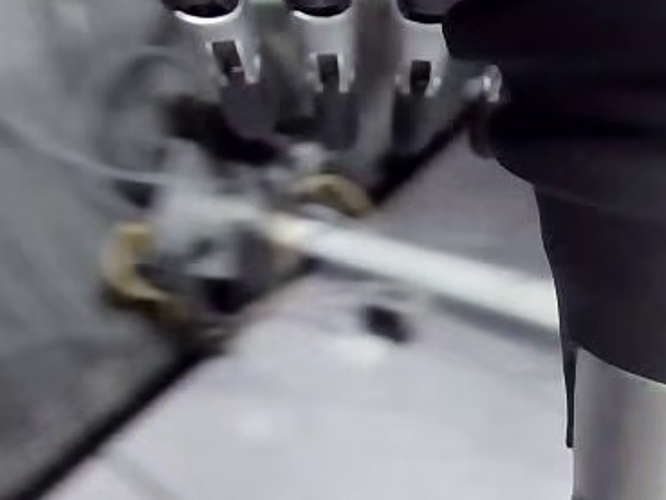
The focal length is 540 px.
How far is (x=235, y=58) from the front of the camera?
14.7 cm

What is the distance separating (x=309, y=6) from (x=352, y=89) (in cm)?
3.4

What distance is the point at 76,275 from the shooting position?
75.0 centimetres

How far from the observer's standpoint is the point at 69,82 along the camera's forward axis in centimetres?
68.2

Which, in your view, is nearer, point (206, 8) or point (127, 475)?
point (206, 8)

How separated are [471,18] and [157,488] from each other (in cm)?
70.6

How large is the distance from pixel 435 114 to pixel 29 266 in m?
0.66

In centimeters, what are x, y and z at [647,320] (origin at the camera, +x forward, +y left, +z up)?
(7.4, -4.4, -1.0)

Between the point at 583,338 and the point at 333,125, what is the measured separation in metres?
0.12

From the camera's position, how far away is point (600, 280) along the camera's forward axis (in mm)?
75

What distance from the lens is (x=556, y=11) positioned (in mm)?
59

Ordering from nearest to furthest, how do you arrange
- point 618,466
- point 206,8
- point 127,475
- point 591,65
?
point 591,65
point 618,466
point 206,8
point 127,475

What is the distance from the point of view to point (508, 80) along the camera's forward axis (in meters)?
0.07

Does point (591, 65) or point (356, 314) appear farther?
point (356, 314)

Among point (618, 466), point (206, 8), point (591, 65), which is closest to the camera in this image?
point (591, 65)

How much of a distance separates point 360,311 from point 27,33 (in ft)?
1.68

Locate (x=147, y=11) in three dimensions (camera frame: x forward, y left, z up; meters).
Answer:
(0.726, 0.235, 0.304)

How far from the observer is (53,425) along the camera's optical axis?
770 mm

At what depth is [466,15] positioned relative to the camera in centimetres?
7.1

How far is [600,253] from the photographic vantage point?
7.2 centimetres

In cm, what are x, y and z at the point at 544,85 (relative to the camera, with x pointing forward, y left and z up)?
(6.6, -2.6, 2.0)
